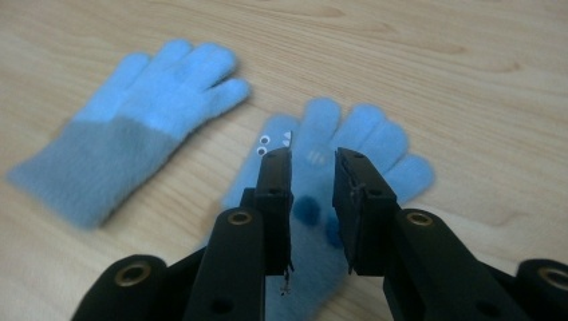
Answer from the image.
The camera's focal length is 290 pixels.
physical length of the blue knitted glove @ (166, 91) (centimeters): 12.8
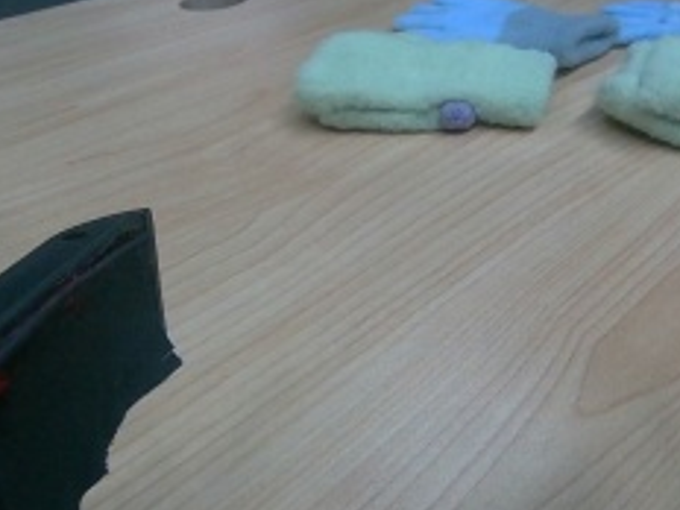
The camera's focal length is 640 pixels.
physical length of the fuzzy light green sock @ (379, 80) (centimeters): 10.9
